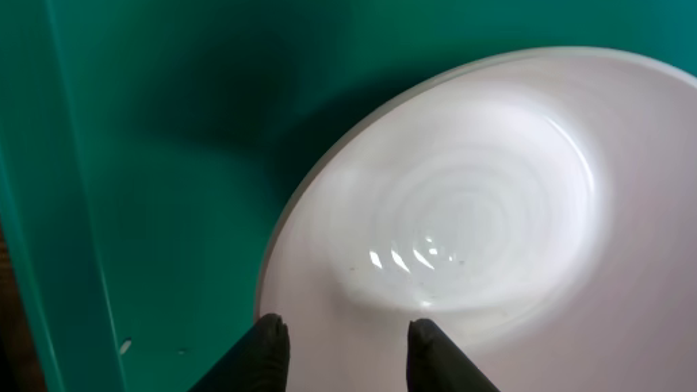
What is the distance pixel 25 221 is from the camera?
0.119 metres

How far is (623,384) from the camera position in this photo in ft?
0.453

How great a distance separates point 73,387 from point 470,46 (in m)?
0.164

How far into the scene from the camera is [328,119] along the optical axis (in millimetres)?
129

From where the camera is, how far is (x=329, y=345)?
13.7cm

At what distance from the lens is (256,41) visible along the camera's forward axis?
0.391 ft

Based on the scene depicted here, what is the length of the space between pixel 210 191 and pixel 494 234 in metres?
0.091

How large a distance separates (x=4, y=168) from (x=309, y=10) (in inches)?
3.53

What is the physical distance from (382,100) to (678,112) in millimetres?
83

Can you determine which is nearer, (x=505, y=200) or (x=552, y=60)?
(x=552, y=60)

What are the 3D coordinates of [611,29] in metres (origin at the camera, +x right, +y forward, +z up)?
(0.076, 0.125, 0.048)

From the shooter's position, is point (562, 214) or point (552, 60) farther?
point (562, 214)

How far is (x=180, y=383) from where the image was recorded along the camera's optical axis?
0.530 feet

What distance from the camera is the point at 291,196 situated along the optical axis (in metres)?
0.137

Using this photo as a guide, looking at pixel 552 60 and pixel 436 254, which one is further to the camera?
pixel 436 254

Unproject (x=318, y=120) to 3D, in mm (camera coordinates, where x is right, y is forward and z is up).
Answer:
(-9, 129, 22)

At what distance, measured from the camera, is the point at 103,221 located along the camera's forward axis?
13.6 cm

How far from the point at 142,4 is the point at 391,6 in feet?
0.217

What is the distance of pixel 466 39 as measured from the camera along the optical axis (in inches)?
4.84

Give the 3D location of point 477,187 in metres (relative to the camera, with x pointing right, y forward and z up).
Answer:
(0.040, 0.137, 0.003)
